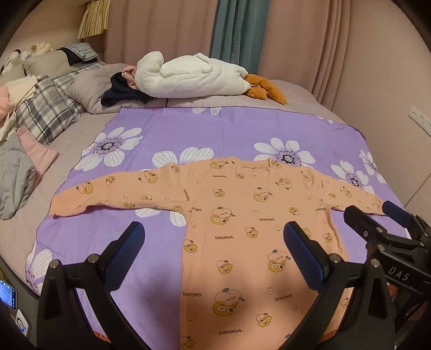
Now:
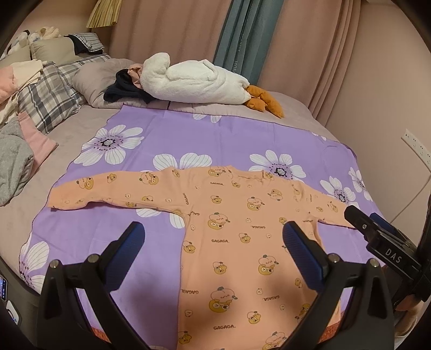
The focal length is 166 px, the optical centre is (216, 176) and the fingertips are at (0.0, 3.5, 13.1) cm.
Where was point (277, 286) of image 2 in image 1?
[289, 283]
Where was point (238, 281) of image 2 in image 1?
[245, 280]
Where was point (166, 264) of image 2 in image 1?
[166, 265]
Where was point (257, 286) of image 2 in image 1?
[267, 285]
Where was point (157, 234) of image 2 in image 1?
[157, 234]
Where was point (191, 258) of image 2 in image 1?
[193, 257]
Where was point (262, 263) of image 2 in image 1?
[272, 259]
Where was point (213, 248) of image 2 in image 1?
[217, 245]
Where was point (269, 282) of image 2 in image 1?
[280, 280]
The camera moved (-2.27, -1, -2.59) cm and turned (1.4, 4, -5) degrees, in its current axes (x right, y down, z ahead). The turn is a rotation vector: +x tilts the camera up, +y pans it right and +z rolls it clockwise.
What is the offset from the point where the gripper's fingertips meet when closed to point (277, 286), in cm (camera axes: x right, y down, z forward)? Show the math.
Match in image 1: (289, 283)
Lens distortion: noticeable, but triangulation still works here
Corrected for the turn = (289, 283) rotated by (-1.4, -4, 5) degrees = (267, 291)
Disparity in x = 267 − 277 = -10 px
Pixels from centre = 267 − 216 = 51 px
Depth = (focal length × move right − pixels from centre × move ahead) / disparity = (166 × (-2.27) − 51 × (-2.59)) / (-10) = (-376.82 − (-132.09)) / (-10) = -244.73 / (-10) = 24.5 cm
Right of the camera ≈ 11.5 cm
Down from the camera ≈ 20.6 cm
From the fingertips = (right, down, depth) − fingertips = (11.5, 20.6, 24.5) − (0.0, 3.5, 13.1) = (11.5, 17.1, 11.4) cm
Would the fingertips close on that exact spot? no
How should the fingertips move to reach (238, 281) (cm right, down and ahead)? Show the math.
Match in image 1: (245, 280)
Lens distortion: noticeable, but triangulation still works here
Corrected for the turn = (245, 280) rotated by (-1.4, -4, 5) degrees = (224, 287)
Disparity in x = 224 − 238 = -14 px
Pixels from centre = 224 − 216 = 8 px
Depth = (focal length × move right − pixels from centre × move ahead) / disparity = (166 × (-2.27) − 8 × (-2.59)) / (-14) = (-376.82 − (-20.72)) / (-14) = -356.1 / (-14) = 25.4 cm
Right of the camera ≈ 4.0 cm
Down from the camera ≈ 19.0 cm
From the fingertips = (right, down, depth) − fingertips = (4.0, 19.0, 25.4) − (0.0, 3.5, 13.1) = (4.0, 15.5, 12.3) cm
Would the fingertips close on that exact spot? no
